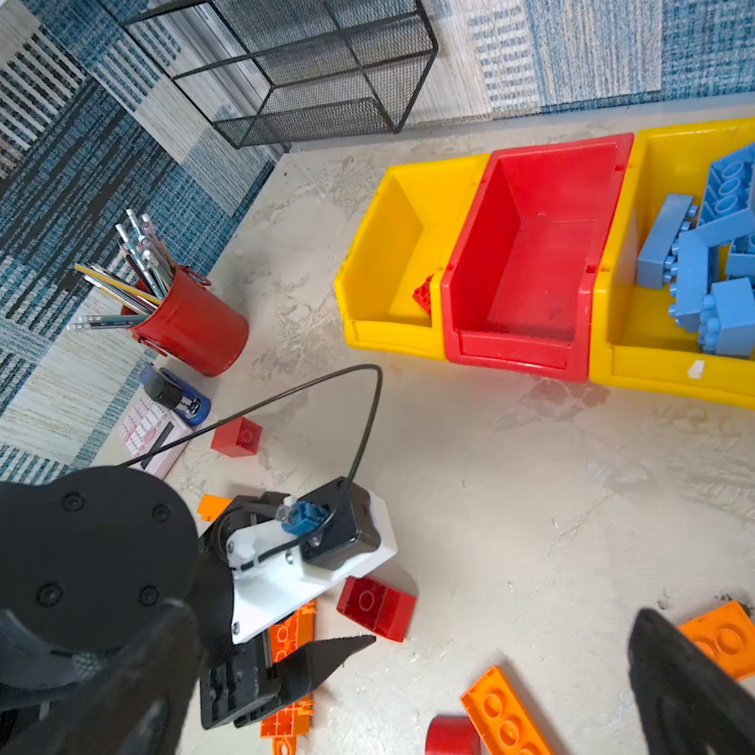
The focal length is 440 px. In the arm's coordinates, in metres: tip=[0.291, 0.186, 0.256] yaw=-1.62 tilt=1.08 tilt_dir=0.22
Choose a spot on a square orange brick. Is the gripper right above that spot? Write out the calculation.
Square orange brick: at (726, 640)
Spot straight below the gripper: (586, 665)
Gap right in the image ≈ 0.080 m
Gap up in the image ≈ 0.011 m
Image right, in the arm's axes = (cos(yaw), sin(yaw)) = (cos(-1.62), sin(-1.62)) = (-0.049, -0.999)
Image up, in the arm's axes = (-sin(yaw), cos(yaw)) = (0.999, -0.049)
Move = gap right × image right + gap up × image up = 0.080 × (-0.049, -0.999) + 0.011 × (0.999, -0.049) = (0.007, -0.080) m
Goal = tip + move = (0.291, 0.186) + (0.007, -0.080) = (0.298, 0.106) m
Length of the move = √(0.007² + (-0.080)²) = 0.080 m
Lined up (within 0.02 m)? 0.080 ≥ 0.02, so no
